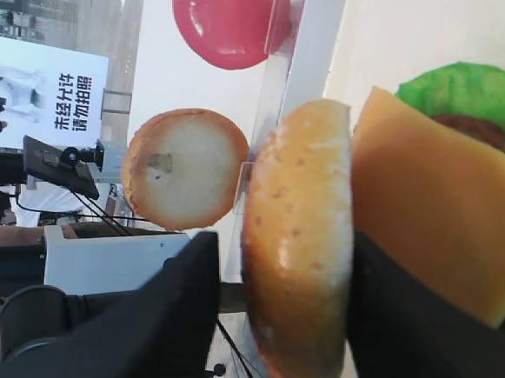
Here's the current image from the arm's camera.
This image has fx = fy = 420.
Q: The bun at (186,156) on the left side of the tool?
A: Yes.
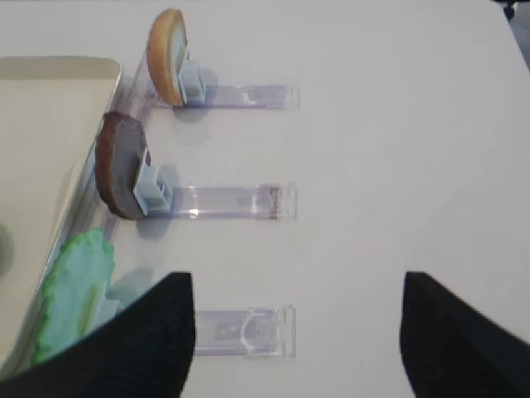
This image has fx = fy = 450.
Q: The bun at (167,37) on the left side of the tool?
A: Yes.
